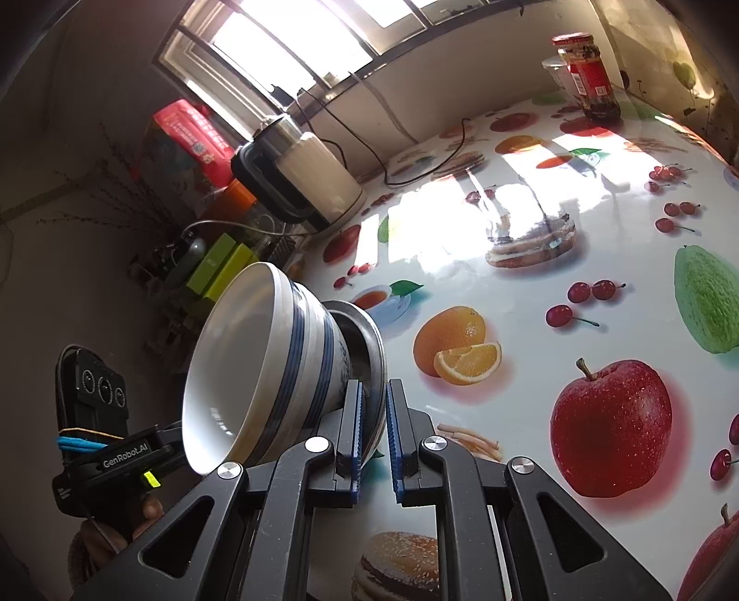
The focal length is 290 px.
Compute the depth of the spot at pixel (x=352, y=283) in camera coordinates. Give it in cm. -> Approx. 36.5cm
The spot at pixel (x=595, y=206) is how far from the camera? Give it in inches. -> Approx. 7.3in
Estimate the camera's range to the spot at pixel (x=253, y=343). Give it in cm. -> Approx. 16.2cm
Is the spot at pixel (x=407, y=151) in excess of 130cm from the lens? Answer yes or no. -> No
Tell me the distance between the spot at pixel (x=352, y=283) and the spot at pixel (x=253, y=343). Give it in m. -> Approx. 0.216m
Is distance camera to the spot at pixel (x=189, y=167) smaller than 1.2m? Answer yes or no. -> Yes
